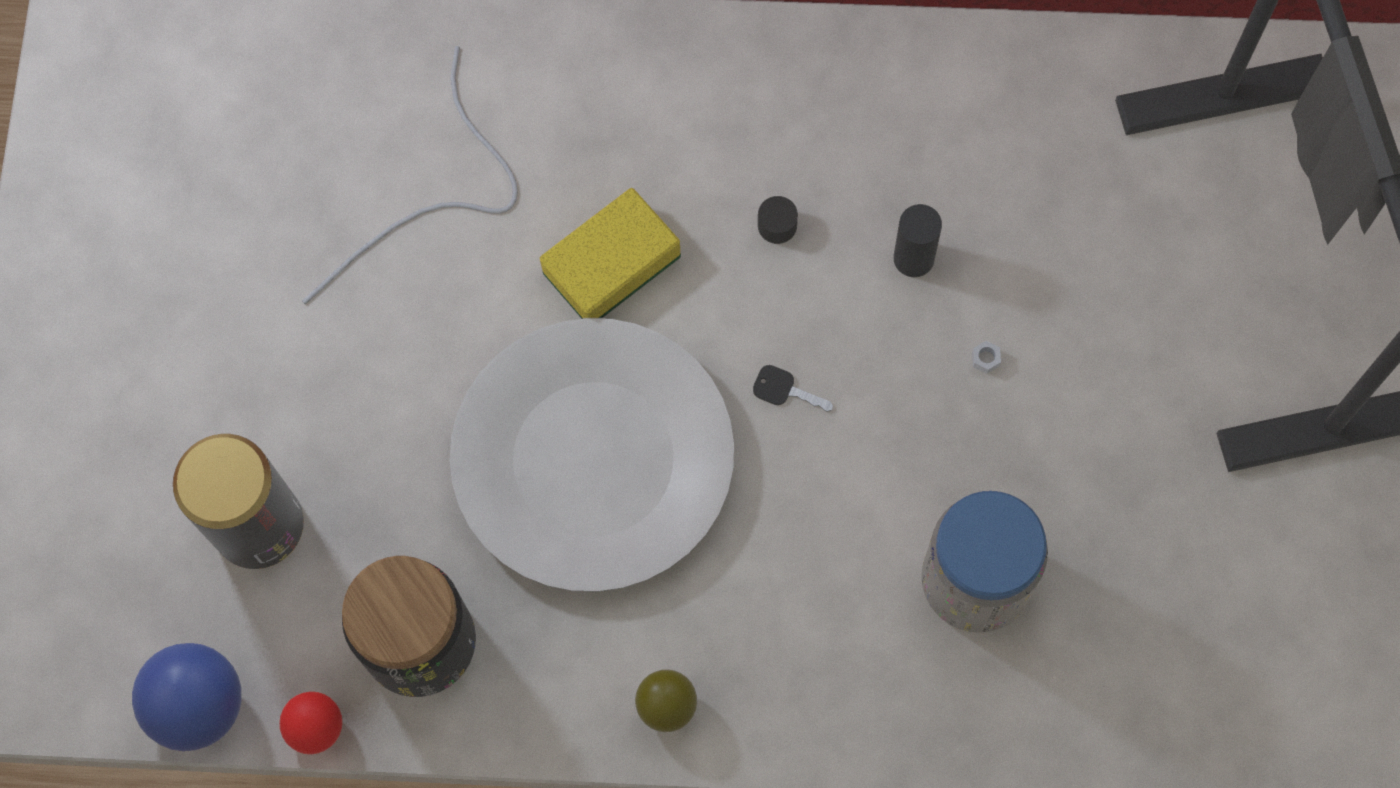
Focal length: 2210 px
The camera sees the spot at column 689, row 269 at a depth of 1.64 m.
The camera sees the cap located at column 777, row 219 at a depth of 1.63 m.
The camera sees the ball located at column 310, row 722 at a depth of 1.50 m.
The camera sees the jar located at column 984, row 561 at a depth of 1.46 m.
The camera sees the key located at column 783, row 388 at a depth of 1.61 m.
The camera sees the spot at column 1334, row 93 at a depth of 1.41 m.
